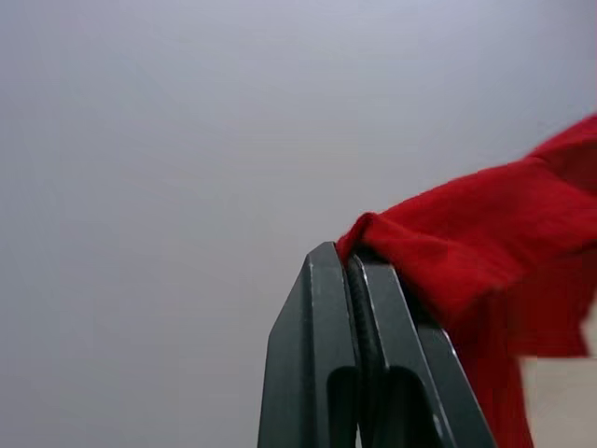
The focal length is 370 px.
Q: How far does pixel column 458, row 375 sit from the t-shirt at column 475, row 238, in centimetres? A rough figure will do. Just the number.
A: 4
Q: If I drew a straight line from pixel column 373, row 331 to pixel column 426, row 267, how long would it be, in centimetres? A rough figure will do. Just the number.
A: 2
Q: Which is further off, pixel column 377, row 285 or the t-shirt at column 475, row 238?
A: t-shirt at column 475, row 238
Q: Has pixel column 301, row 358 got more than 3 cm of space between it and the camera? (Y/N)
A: Y
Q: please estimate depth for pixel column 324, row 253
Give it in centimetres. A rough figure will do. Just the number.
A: 8
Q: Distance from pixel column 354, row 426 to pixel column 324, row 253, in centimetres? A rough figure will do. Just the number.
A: 3
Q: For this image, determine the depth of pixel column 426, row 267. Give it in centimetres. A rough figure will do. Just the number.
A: 8
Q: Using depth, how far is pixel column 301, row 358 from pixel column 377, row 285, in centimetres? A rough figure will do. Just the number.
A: 2
